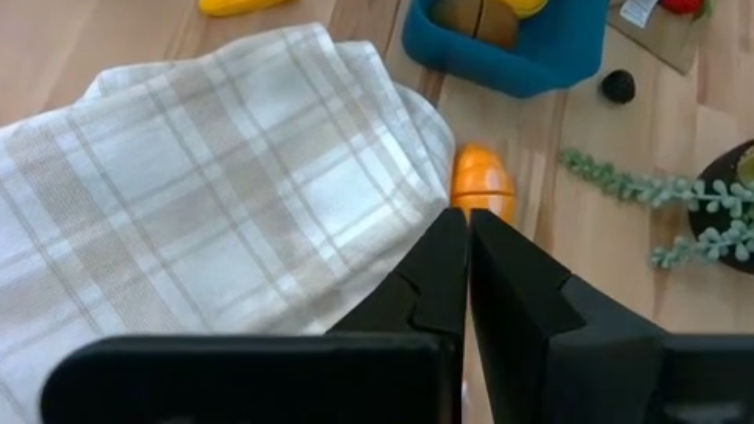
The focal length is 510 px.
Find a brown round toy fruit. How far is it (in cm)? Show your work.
Pixel: (473, 14)
Edge pixels: (436, 2), (516, 29)
Span in pixels = √((516 − 436)² + (29 − 2)²) = 84 px
True span ≈ 5.6 cm
Distance from the camera = focal length × true span ÷ span in pixels = 510 × 5.6 ÷ 84 = 34.0 cm
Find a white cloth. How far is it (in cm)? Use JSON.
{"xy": [204, 204], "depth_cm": 27.1}
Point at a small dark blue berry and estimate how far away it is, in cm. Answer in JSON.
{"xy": [618, 88], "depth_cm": 38.9}
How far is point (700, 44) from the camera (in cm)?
44.4
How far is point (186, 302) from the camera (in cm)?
25.6
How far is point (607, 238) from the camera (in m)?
0.368
